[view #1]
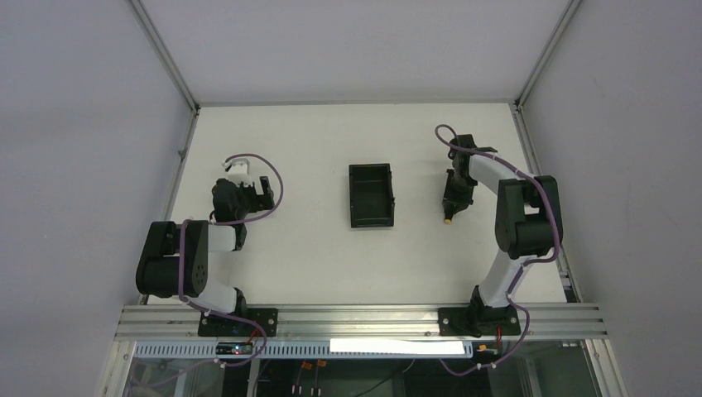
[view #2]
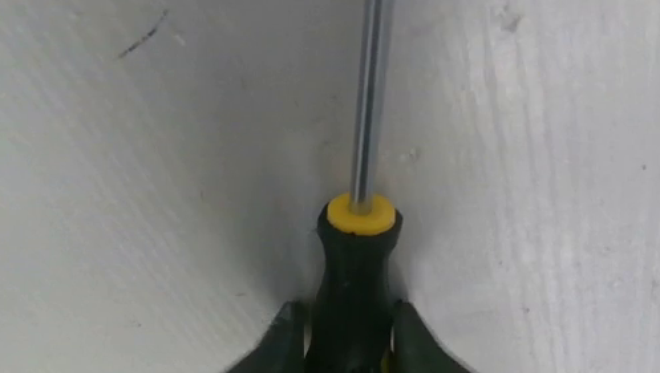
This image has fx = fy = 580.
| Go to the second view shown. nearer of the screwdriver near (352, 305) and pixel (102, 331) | The screwdriver near (352, 305). |
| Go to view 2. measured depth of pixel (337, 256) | 126 mm. |
